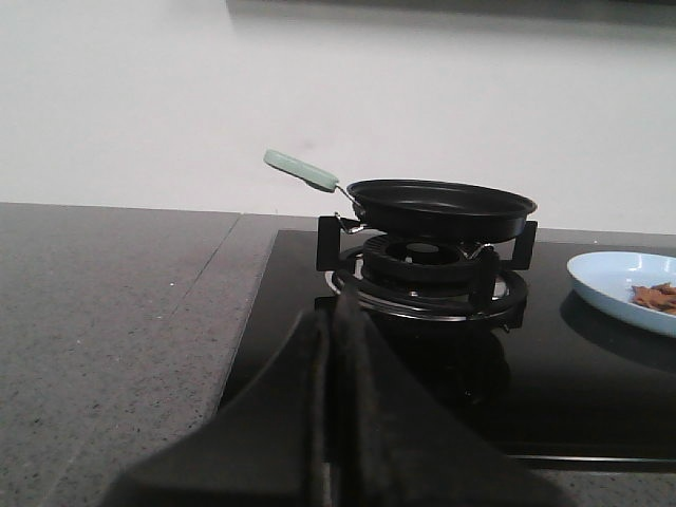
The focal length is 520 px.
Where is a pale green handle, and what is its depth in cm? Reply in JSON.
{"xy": [315, 176], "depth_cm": 40.5}
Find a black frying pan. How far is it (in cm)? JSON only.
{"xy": [424, 213], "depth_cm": 39.2}
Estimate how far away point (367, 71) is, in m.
0.696
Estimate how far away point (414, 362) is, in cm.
34.5
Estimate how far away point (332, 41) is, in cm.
68.4
